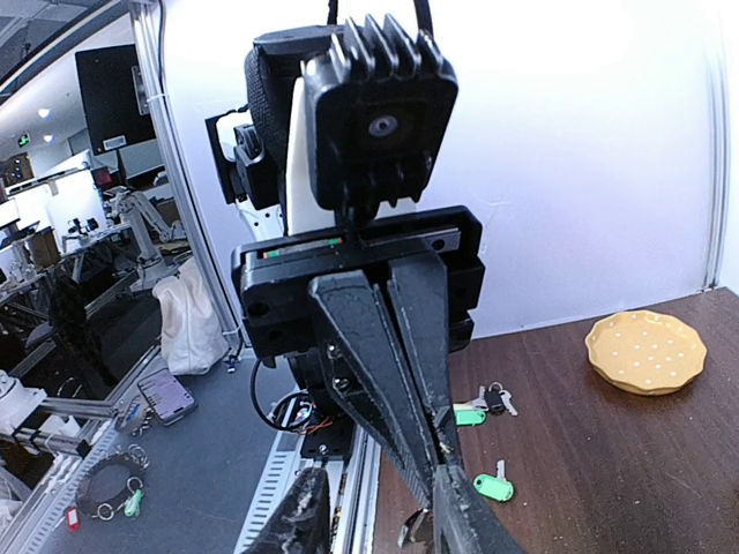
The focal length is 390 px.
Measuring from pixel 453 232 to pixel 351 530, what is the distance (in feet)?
1.208

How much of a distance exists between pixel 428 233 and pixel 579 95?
1.876 ft

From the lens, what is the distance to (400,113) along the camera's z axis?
0.285 ft

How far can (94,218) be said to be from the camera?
334.5cm

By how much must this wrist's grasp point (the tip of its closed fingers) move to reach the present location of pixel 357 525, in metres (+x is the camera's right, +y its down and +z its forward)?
(-0.021, 0.223, 0.280)

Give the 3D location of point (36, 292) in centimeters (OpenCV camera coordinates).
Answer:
(-253.0, 14.0, 217.3)

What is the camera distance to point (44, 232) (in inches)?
93.92

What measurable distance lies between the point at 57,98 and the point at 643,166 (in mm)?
5321

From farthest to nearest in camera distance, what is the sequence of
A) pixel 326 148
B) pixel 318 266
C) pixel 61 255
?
pixel 61 255 → pixel 318 266 → pixel 326 148

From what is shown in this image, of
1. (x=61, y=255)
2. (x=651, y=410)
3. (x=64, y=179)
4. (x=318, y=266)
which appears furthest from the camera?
(x=64, y=179)

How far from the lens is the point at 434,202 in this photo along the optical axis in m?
0.642

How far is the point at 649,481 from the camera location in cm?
31.5

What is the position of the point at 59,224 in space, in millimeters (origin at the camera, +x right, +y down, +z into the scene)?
(-3073, -482, 2950)

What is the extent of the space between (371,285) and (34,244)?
345.1 centimetres

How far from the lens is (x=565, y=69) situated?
1.729 feet

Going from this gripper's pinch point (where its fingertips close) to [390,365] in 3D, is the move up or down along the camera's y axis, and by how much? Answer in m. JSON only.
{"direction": "up", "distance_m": 0.027}

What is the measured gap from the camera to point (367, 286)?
126 millimetres

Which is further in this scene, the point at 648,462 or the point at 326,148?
the point at 648,462

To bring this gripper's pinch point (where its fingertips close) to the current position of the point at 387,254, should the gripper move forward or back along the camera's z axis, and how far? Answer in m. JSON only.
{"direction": "forward", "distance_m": 0.044}

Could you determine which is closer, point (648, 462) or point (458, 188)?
point (648, 462)

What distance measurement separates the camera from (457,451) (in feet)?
0.342

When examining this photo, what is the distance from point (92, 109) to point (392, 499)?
83.4 centimetres

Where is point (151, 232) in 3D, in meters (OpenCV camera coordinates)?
(-0.765, -0.142, 1.195)

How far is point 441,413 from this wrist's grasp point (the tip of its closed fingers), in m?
0.028

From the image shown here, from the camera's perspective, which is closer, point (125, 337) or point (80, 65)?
point (80, 65)

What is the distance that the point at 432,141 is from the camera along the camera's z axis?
0.322ft

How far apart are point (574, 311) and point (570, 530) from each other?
1.552 feet
